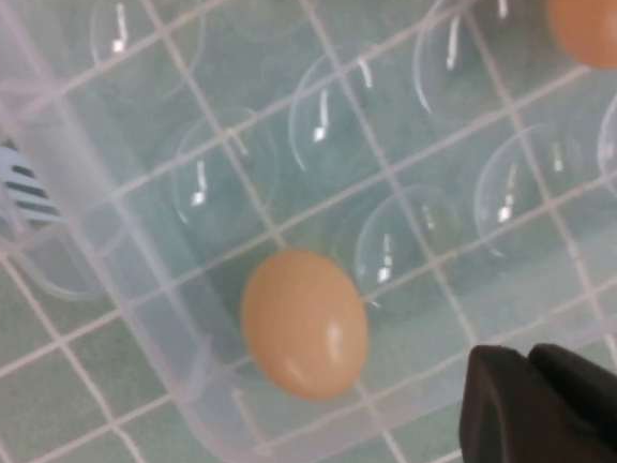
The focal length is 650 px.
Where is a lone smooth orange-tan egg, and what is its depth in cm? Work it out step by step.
Position in the image: (305, 323)
Opposite edges: (271, 255), (340, 394)
Apparent size = sqrt((340 - 271)^2 + (394 - 255)^2) = 155 px
Real size: about 5.1 cm
Depth = focal length * real size / apparent size = 650 * 5.1 / 155 = 21.4 cm
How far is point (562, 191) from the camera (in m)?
0.24
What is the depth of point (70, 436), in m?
0.26
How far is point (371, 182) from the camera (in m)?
0.24
